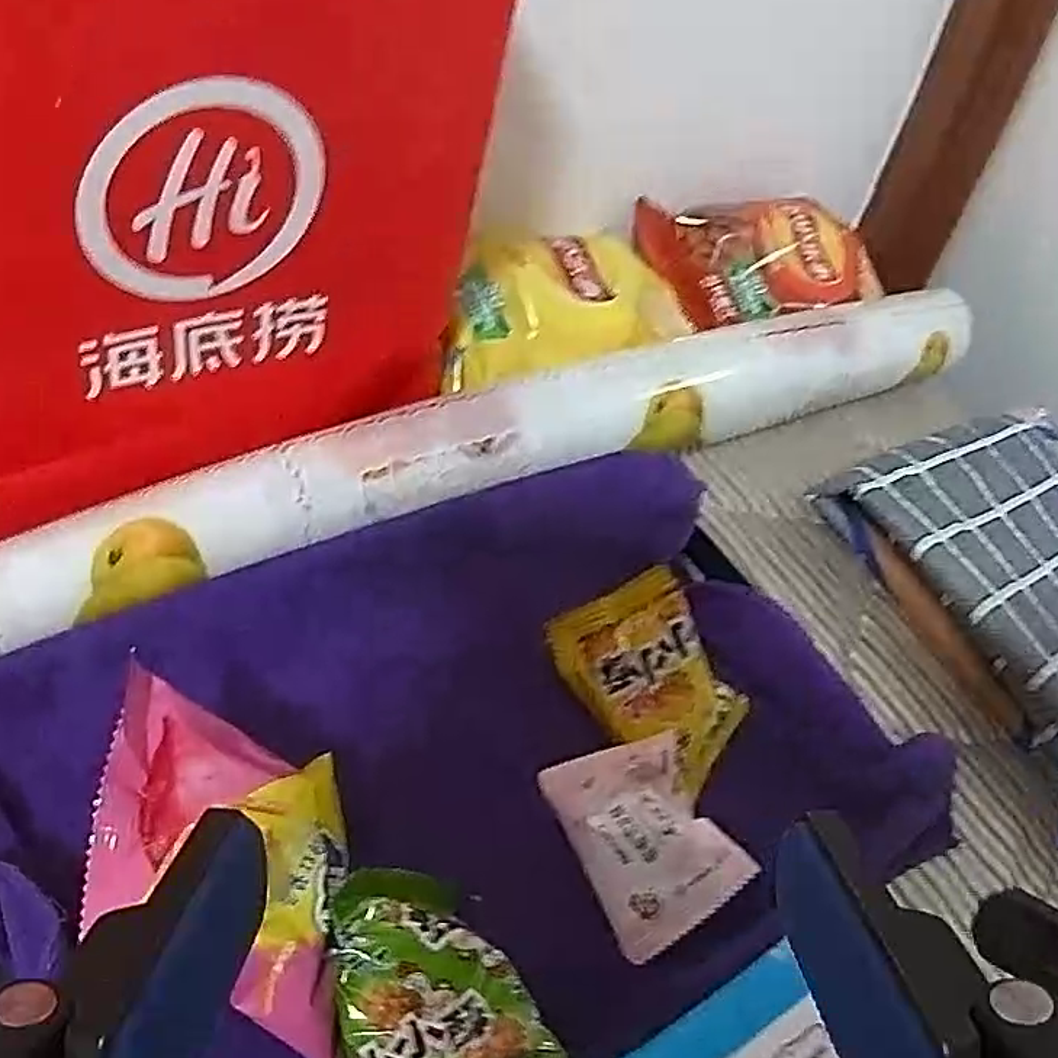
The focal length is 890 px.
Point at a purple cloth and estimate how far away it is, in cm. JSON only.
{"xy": [391, 632], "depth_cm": 34.6}
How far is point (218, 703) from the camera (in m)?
0.31
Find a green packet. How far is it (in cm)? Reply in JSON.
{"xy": [443, 1013], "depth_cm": 22.4}
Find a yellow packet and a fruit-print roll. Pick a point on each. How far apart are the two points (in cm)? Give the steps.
Yellow packet: pixel (646, 668), depth ~ 31.3 cm
Fruit-print roll: pixel (277, 498), depth ~ 31.5 cm
Offset across the image ~ 14.6 cm
Depth offset = 31.5 - 31.3 = 0.2 cm
Total distance = sqrt(offset across the image**2 + depth offset**2) = sqrt(14.6**2 + 0.2**2) = 14.6 cm
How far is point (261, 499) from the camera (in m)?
0.31
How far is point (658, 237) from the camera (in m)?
0.53
